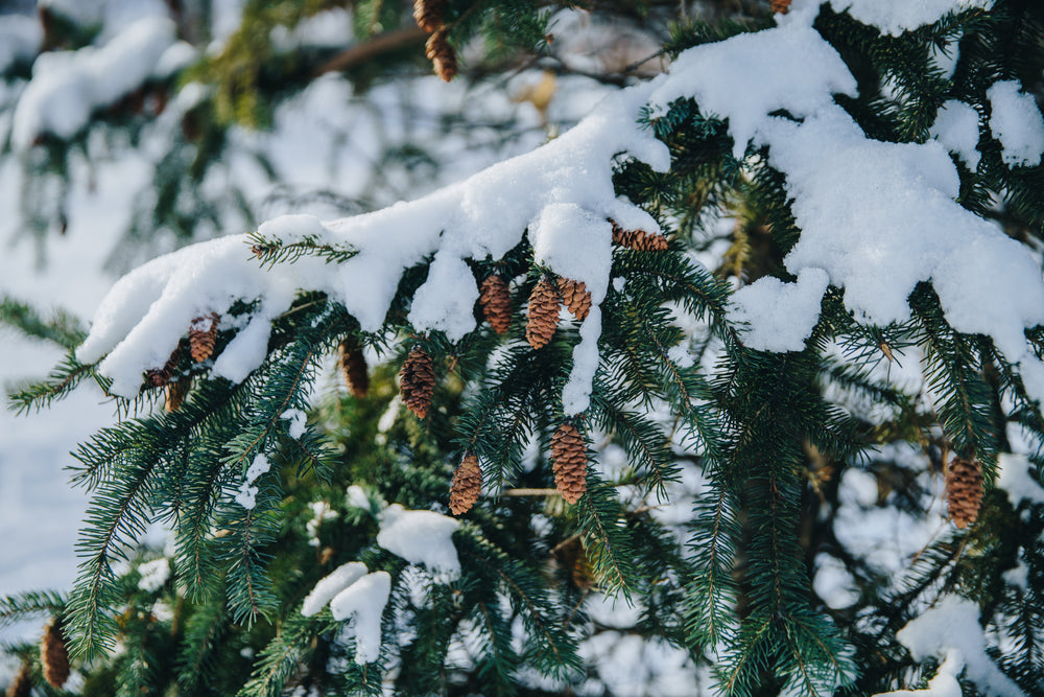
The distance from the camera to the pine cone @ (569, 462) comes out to 39cm.
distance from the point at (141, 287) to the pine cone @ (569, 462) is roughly 29cm
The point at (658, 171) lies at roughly 45cm from the camera.
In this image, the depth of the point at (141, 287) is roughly 43cm.
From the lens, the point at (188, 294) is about 40cm away.
